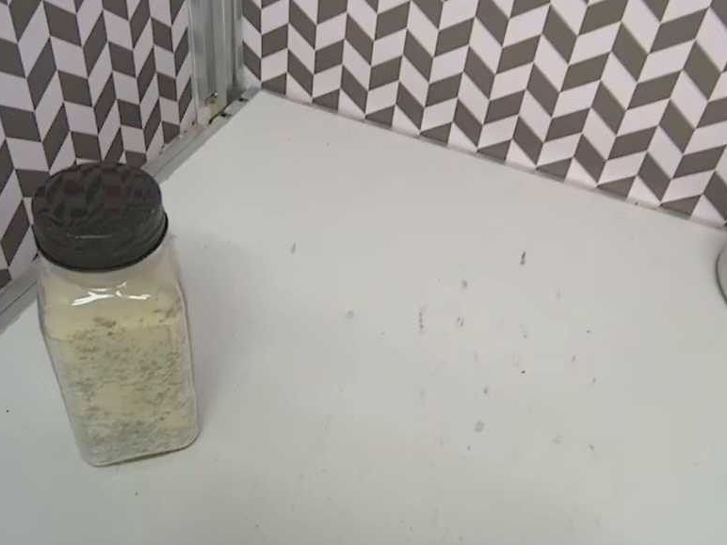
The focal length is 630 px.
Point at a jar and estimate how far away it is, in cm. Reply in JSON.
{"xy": [107, 286], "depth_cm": 23.0}
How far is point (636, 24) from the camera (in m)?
0.433
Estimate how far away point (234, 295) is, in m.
0.368
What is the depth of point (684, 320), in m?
0.392
